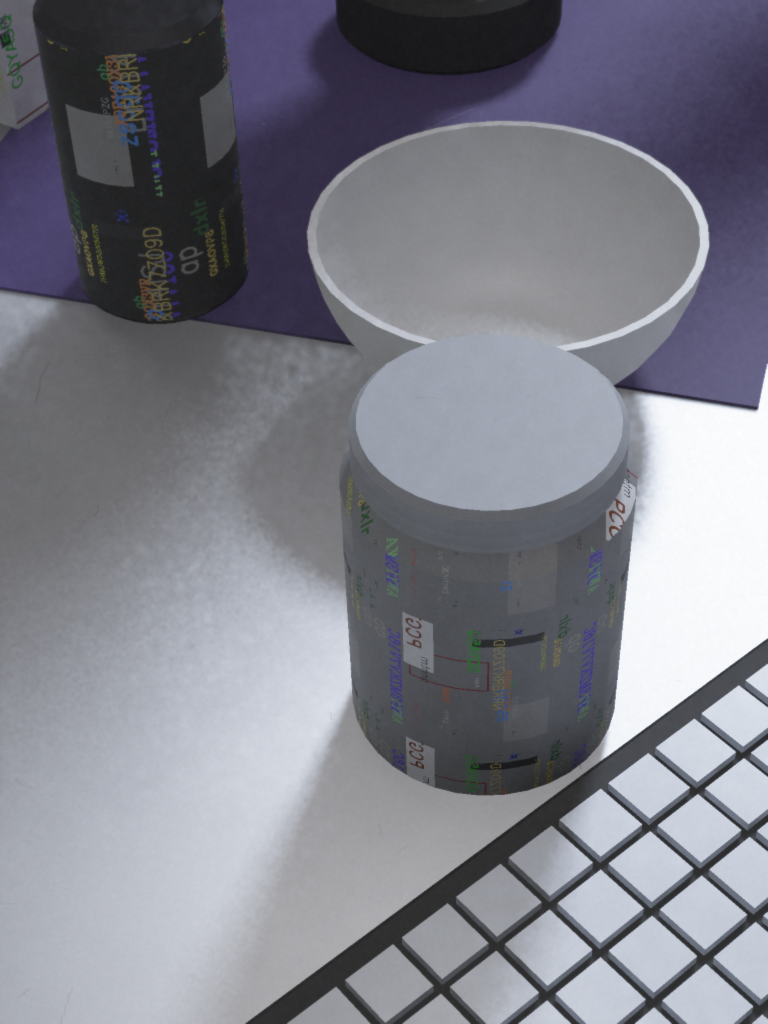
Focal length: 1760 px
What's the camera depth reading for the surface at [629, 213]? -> 65.7 centimeters
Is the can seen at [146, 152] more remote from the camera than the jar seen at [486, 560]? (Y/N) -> Y
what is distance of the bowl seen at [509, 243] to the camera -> 67.8 centimeters
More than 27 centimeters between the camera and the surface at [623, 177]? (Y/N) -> Y
